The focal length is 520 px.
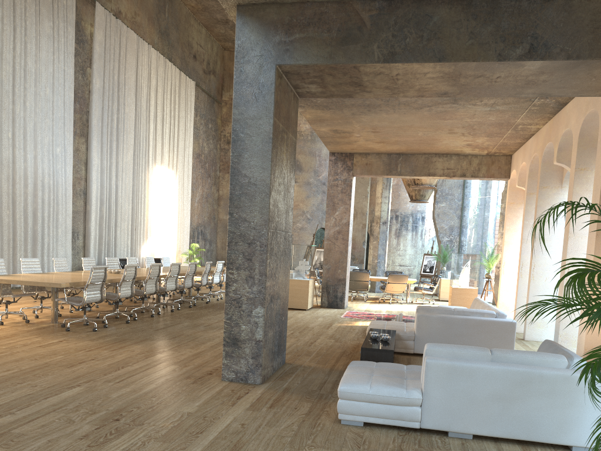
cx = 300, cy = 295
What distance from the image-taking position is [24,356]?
6.16 metres

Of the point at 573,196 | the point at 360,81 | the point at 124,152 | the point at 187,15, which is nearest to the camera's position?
the point at 360,81

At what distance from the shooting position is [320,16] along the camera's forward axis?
503cm

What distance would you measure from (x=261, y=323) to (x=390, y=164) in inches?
326

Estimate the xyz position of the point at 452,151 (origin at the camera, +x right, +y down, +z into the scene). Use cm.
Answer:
(350, -329, 1184)

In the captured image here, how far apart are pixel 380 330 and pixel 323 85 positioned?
330 cm

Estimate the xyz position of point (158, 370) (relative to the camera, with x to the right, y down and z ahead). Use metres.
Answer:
(-1.59, 0.85, 5.80)

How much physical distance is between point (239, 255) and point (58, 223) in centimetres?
1149

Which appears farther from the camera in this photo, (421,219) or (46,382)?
(421,219)

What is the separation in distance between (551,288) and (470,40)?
5860 millimetres

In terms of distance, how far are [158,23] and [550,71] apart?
62.1 feet

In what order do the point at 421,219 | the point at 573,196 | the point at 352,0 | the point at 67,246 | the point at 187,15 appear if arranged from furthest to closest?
the point at 421,219
the point at 187,15
the point at 67,246
the point at 573,196
the point at 352,0

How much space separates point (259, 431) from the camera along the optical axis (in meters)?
4.05

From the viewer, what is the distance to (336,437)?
4.01 meters

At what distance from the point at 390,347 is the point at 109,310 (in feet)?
21.9

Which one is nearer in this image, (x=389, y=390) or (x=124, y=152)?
(x=389, y=390)

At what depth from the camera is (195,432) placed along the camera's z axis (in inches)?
156

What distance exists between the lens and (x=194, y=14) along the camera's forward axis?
22.9m

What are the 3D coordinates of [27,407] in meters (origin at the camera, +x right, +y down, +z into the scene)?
(-2.29, 0.94, 4.32)

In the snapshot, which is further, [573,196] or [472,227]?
[472,227]

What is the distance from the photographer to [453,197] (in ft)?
60.3

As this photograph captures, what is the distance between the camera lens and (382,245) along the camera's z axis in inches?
737

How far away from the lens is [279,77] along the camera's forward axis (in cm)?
531
